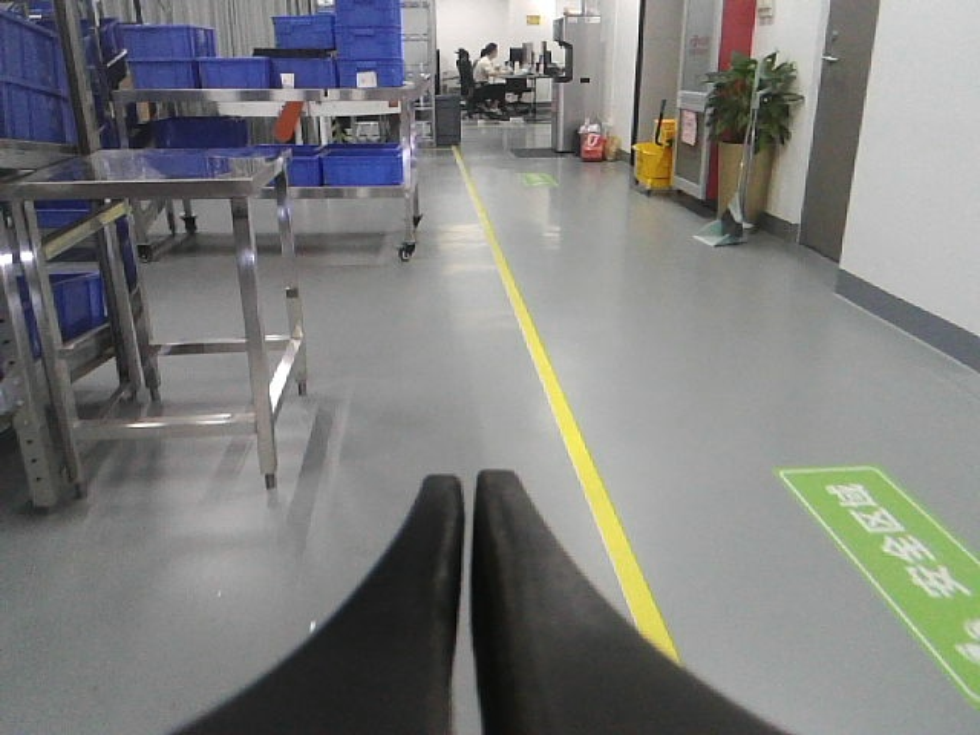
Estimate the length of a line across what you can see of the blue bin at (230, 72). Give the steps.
Real span ≈ 36.6 cm
Endpoints: (199, 72), (271, 72)
Span in pixels = 271 - 199 = 72 px
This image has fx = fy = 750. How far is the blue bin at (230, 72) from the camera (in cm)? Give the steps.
Depth = focal length · real span / span in pixels = 750 · 36.6 / 72 = 381.2 cm
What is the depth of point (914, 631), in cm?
141.1
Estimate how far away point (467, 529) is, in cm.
41.9
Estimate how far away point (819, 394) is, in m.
2.414
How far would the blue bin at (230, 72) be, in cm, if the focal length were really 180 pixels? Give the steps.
Depth = focal length · real span / span in pixels = 180 · 36.6 / 72 = 91.5 cm
